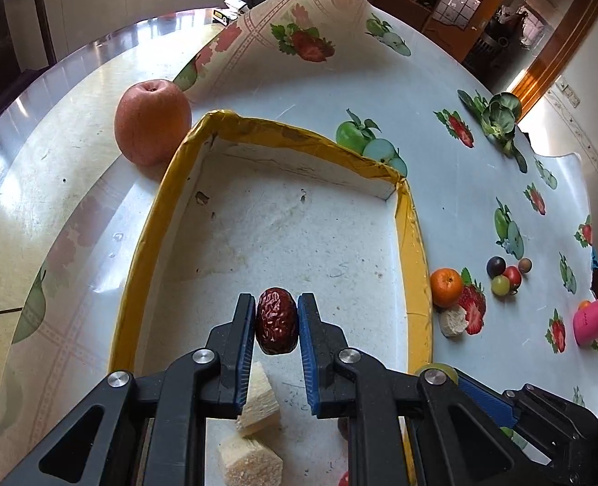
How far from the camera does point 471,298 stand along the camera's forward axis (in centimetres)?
26.1

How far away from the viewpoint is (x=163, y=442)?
0.047 meters

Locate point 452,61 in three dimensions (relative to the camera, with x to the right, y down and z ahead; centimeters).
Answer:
(30.8, -34.2, 40.4)

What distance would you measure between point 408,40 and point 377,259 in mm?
418

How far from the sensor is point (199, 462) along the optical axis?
48mm

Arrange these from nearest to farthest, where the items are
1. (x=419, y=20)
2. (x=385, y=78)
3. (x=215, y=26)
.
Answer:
(x=385, y=78) → (x=215, y=26) → (x=419, y=20)

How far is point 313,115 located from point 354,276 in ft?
0.582

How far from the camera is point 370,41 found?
1.131 feet

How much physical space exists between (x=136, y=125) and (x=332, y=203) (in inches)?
6.93

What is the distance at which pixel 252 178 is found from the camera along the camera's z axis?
0.230 meters

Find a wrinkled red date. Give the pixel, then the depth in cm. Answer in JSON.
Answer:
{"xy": [276, 328], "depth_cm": 11.2}

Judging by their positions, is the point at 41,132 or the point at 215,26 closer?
the point at 41,132

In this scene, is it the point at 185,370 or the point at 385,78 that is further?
the point at 385,78

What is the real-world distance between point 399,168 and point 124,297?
28.9 centimetres

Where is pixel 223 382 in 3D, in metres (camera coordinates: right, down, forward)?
(-0.021, 0.041, 0.074)

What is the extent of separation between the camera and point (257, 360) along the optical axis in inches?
6.75

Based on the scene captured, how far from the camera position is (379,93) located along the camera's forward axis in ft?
1.047

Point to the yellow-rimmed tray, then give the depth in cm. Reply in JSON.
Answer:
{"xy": [414, 249], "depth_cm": 21.4}

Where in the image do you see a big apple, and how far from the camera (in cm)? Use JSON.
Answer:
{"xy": [152, 121], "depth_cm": 17.5}

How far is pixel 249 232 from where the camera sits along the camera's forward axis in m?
0.210
